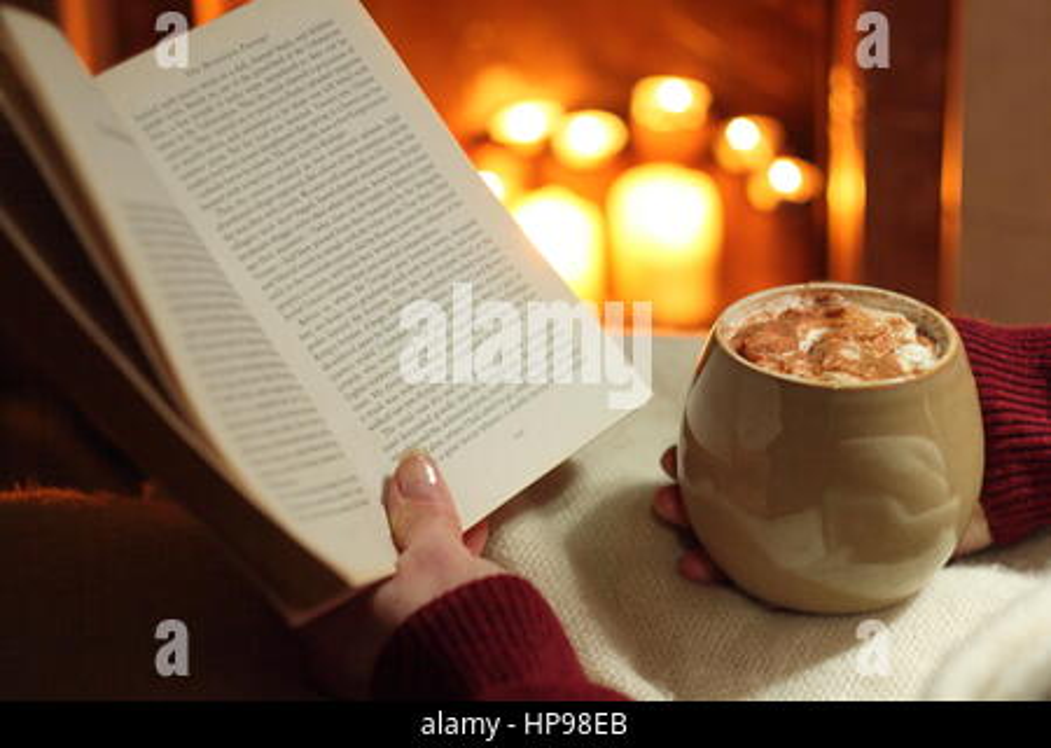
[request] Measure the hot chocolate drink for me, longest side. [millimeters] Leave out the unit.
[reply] 73
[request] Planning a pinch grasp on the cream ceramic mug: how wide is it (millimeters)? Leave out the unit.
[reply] 104
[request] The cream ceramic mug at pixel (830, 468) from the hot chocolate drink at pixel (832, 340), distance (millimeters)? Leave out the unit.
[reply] 54
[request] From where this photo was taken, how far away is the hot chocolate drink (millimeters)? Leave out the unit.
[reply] 676
